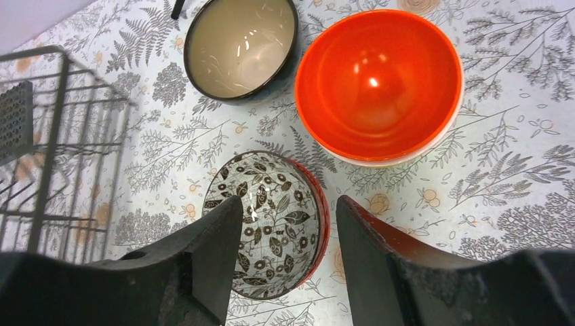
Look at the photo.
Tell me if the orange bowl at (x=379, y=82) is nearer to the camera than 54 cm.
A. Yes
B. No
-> A. Yes
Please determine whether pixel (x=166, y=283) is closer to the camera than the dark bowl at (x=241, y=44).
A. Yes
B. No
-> A. Yes
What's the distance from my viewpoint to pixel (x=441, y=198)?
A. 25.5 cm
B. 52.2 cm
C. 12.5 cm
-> A. 25.5 cm
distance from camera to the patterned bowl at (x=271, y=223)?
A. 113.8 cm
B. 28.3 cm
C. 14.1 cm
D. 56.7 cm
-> B. 28.3 cm
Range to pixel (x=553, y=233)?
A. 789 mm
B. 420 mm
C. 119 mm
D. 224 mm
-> D. 224 mm
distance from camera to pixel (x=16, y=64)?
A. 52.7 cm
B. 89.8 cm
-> A. 52.7 cm
